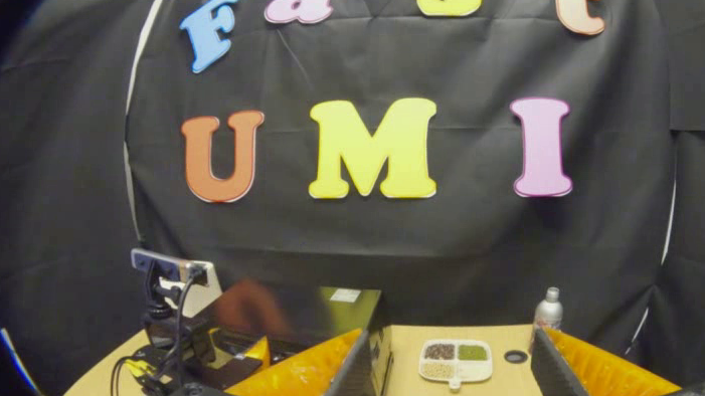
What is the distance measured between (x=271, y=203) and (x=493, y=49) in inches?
31.60

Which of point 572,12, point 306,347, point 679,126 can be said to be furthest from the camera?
point 572,12

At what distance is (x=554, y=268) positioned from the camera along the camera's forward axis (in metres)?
0.73

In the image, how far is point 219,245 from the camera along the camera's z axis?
39.03 inches

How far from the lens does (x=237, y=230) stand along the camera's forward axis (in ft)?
3.18

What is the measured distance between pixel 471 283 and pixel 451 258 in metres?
0.10

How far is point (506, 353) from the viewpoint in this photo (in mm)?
581

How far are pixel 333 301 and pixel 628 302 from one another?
2.832 feet

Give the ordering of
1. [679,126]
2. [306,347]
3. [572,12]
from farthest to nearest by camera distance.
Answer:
[572,12] → [679,126] → [306,347]

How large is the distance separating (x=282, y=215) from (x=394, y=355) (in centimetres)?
52.9

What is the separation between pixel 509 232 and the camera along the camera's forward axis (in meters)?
0.76

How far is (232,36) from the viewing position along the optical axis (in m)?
0.95

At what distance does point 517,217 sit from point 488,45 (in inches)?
21.94

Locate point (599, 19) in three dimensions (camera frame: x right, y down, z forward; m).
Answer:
(0.693, -0.661, 0.621)

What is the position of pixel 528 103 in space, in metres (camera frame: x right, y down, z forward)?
(0.442, -0.293, 0.717)

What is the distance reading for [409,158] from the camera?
829 millimetres

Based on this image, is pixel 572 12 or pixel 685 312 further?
pixel 572 12

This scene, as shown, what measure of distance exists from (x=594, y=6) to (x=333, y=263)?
4.029ft

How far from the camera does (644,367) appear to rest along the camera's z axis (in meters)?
0.56

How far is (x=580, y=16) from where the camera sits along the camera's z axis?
644 mm

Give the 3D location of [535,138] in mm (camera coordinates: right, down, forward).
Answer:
(461, -184, 719)

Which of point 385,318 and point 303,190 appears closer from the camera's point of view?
point 385,318
